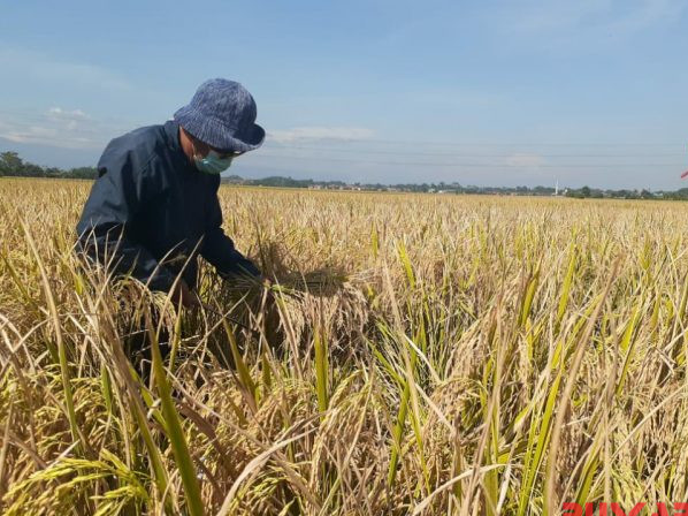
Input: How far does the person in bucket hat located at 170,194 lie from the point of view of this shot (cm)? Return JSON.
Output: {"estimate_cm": 184.0}
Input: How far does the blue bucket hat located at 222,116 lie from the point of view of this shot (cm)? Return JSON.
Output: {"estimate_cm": 177.9}
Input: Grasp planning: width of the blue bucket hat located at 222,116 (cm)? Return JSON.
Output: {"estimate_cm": 24.3}
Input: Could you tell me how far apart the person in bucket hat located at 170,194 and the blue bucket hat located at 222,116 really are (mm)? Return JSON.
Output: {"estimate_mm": 290}
